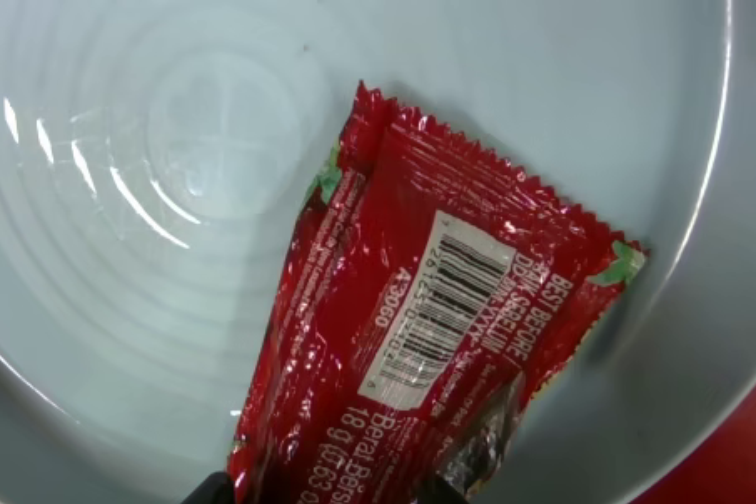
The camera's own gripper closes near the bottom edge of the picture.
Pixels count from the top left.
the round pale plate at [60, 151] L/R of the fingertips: left
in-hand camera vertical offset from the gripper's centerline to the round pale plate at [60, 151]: up by 53 mm
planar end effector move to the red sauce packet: right by 20 mm, then up by 40 mm
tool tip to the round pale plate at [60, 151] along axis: 37 mm
